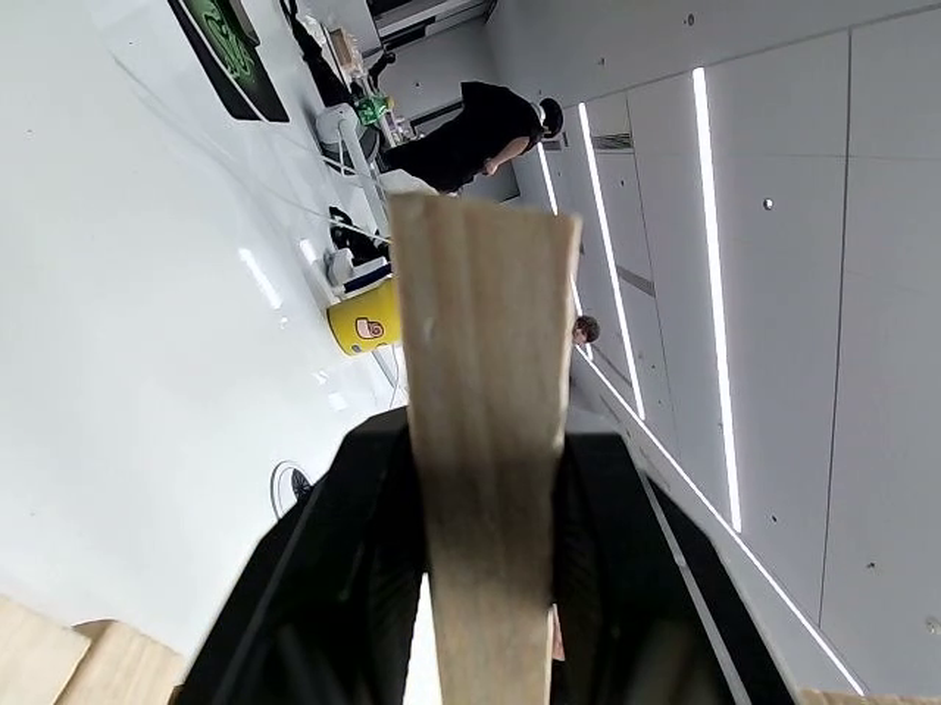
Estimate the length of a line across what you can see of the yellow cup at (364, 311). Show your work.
Physical span ≈ 6.5 cm
Edges: (359, 293), (376, 345)
Span in the image = √((376 − 359)² + (345 − 293)²) = 55 px
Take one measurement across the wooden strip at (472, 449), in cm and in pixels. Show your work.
Physical span ≈ 2.3 cm
Edges: (413, 449), (560, 449)
Span in the image = 560 − 413 = 147 px
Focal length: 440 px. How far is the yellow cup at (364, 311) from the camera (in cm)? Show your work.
Depth = focal length × physical span / span in the image = 440 × 6.5 / 55 = 52.0 cm
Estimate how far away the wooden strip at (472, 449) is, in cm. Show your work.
Depth = focal length × physical span / span in the image = 440 × 2.3 / 147 = 6.9 cm
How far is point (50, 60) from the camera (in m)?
0.23
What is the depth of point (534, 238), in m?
0.06
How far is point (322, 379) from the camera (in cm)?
45.0
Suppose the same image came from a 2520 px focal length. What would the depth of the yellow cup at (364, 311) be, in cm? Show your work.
Depth = focal length × physical span / span in the image = 2520 × 6.5 / 55 = 297.8 cm
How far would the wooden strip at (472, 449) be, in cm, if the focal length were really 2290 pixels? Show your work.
Depth = focal length × physical span / span in the image = 2290 × 2.3 / 147 = 35.8 cm
